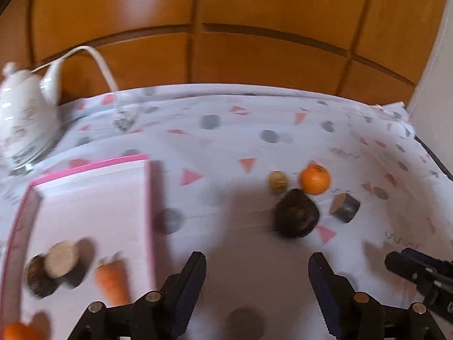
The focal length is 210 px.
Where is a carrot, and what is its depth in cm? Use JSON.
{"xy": [111, 281], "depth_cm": 12.6}
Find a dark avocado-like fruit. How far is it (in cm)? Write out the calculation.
Position in the image: (295, 213)
Edges: (278, 234), (310, 199)
Size in the image = sqrt((310 - 278)^2 + (234 - 199)^2) = 47 px
Physical size ≈ 4.8 cm
Depth = focal length * physical size / size in the image = 210 * 4.8 / 47 = 21.4 cm
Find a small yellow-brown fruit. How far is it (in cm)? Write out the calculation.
Position in the image: (278, 180)
Edges: (268, 187), (287, 177)
Size in the image = sqrt((287 - 268)^2 + (187 - 177)^2) = 21 px
Physical size ≈ 2.5 cm
Depth = focal length * physical size / size in the image = 210 * 2.5 / 21 = 25.0 cm
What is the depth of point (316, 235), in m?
0.220
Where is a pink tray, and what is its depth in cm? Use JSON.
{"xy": [87, 208], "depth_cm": 17.9}
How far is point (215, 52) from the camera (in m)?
0.348
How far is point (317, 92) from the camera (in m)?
0.484
